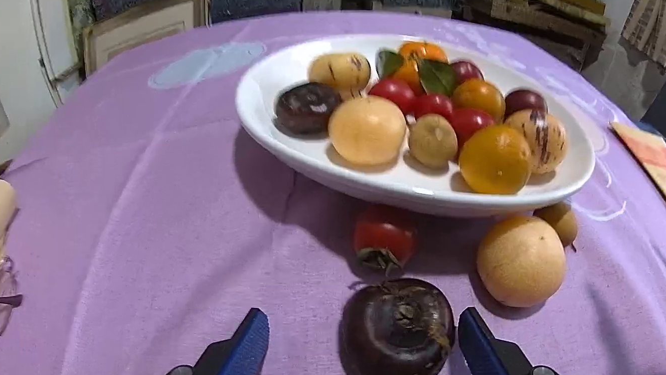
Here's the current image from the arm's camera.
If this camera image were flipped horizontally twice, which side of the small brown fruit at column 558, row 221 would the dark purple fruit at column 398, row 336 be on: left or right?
left

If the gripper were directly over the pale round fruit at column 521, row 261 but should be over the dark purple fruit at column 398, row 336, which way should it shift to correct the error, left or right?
left

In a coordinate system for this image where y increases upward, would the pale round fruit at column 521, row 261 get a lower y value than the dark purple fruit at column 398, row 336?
no

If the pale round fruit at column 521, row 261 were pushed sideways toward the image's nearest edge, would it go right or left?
right

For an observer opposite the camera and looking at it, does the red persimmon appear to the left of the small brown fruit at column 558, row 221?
no

